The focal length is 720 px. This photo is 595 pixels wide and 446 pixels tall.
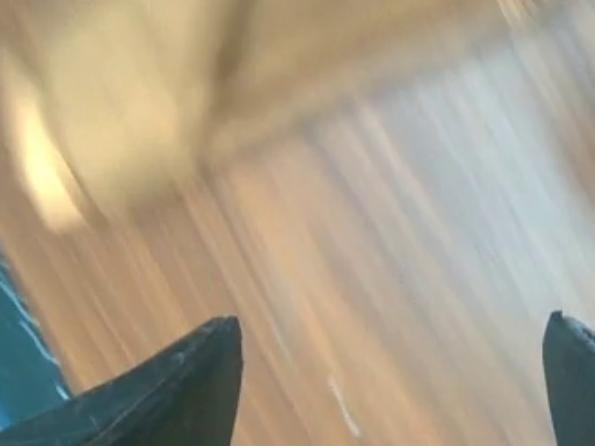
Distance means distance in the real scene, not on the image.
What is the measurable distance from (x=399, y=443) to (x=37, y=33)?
0.263 metres

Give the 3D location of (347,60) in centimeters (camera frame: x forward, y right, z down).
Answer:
(28.6, 2.0, -6.5)

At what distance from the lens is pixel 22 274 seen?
41.5 cm

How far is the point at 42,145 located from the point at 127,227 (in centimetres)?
5.9

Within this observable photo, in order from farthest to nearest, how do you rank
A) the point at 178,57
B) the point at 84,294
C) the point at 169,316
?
1. the point at 84,294
2. the point at 169,316
3. the point at 178,57

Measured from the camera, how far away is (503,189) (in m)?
0.263

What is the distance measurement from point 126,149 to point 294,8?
0.309 ft

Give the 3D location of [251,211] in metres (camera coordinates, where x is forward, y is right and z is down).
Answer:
(0.325, -0.020, -0.005)

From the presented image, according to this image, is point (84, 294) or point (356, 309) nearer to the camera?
point (356, 309)

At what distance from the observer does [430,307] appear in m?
0.288

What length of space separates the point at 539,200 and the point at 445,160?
40mm

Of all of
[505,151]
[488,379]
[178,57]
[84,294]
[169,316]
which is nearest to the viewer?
[505,151]

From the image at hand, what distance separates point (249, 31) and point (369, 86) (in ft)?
0.194

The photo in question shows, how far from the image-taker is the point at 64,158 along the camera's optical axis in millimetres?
326

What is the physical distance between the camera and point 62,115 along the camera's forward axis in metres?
0.322

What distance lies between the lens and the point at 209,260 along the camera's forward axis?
0.344 meters

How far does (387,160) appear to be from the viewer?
286 millimetres

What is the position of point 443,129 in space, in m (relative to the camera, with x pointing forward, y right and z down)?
(0.271, 0.056, -0.036)

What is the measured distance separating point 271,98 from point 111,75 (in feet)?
0.224

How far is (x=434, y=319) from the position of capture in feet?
0.946

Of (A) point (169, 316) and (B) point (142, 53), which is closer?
(B) point (142, 53)

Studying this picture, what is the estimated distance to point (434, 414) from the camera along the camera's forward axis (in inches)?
11.70

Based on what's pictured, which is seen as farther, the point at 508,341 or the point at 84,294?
the point at 84,294
